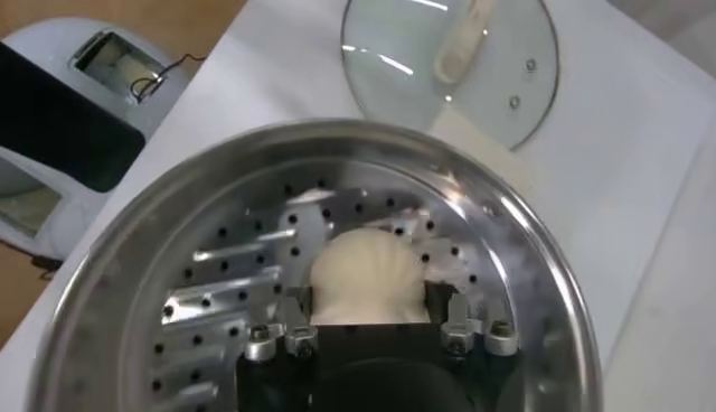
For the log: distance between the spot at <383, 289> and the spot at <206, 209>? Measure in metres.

0.142 m

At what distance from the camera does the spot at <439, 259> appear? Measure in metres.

0.280 m

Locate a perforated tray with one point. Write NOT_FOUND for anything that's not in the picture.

<225, 291>

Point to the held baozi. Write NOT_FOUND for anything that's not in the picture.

<363, 277>

